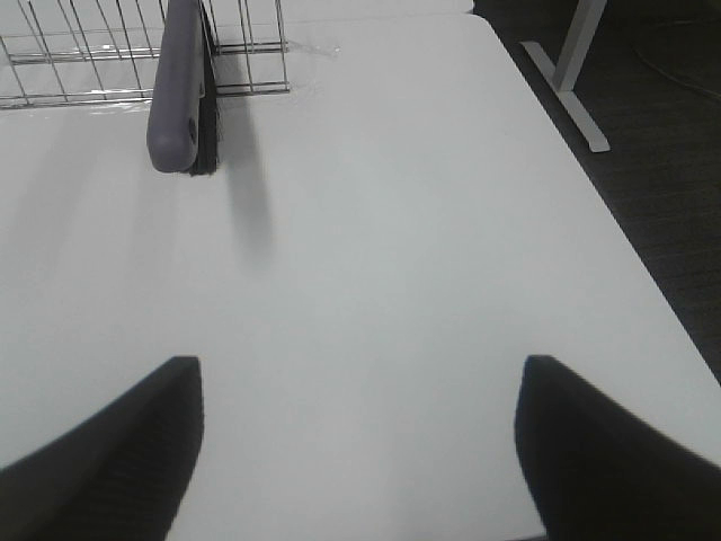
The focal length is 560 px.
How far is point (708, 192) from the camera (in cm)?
156.2
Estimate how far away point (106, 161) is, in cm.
50.1
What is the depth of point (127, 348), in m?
0.38
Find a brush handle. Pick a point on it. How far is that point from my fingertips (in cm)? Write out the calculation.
Where the fingertips would meet: pixel (361, 397), depth ≈ 12.0 cm
Brush handle: pixel (174, 134), depth ≈ 33.2 cm
Forward = object depth - fingertip depth = 33.2 - 12.0 = 21.2 cm
Right of the fingertips ≈ -11.0 cm
Down from the fingertips ≈ -9.9 cm
Total distance = √(forward² + right² + down²) = √(21.2² + (-11.0)² + (-9.9)²) = 25.9 cm
